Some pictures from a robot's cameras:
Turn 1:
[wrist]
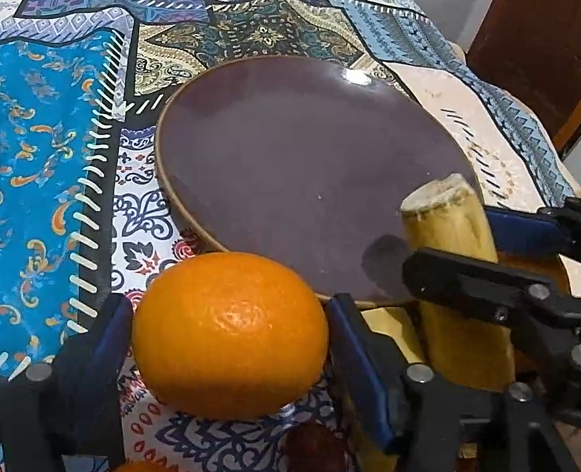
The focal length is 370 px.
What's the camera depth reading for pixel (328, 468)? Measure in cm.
It's about 11.7 cm away.
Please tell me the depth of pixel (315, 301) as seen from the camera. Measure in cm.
Roughly 11.3 cm from the viewpoint.
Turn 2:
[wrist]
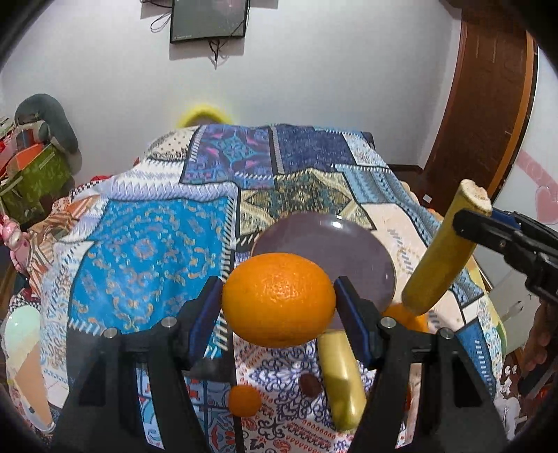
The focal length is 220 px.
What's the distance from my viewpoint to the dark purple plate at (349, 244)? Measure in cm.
About 31.3 cm.
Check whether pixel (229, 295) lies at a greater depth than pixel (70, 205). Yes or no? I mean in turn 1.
No
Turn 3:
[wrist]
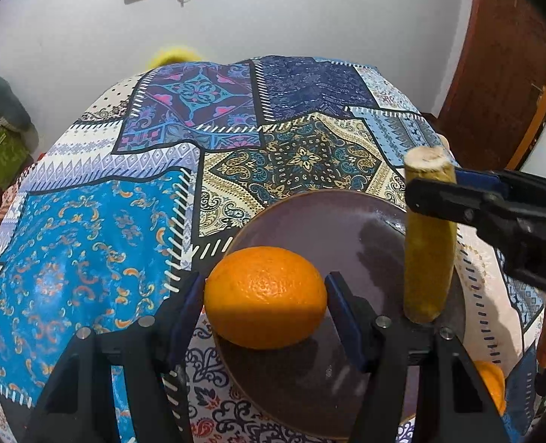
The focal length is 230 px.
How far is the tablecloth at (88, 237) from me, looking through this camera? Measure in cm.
Approximately 15.6 cm.
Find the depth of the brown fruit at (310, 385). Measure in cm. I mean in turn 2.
Maybe 16.6 cm.
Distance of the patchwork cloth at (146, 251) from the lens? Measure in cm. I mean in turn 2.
I'd say 24.3 cm.
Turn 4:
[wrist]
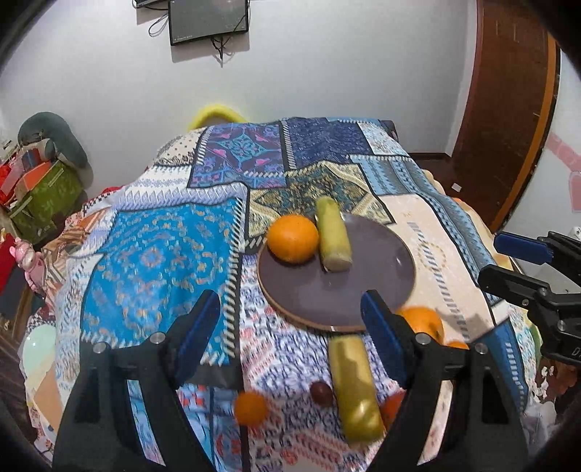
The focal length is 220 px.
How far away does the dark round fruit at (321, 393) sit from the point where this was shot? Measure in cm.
16.4 cm, roughly.
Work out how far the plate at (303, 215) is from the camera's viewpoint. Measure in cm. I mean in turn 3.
The plate at (303, 215) sits about 18.7 cm away.
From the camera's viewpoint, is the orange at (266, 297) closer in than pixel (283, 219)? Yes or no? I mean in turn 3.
Yes
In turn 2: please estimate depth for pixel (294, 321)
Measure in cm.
About 9.2 cm.
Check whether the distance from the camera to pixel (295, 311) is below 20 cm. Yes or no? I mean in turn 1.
Yes
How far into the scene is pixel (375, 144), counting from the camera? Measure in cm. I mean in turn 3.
Its depth is about 28.7 cm.
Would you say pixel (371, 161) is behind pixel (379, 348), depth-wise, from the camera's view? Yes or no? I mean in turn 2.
Yes
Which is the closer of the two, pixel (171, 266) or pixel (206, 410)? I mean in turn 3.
Going with pixel (206, 410).
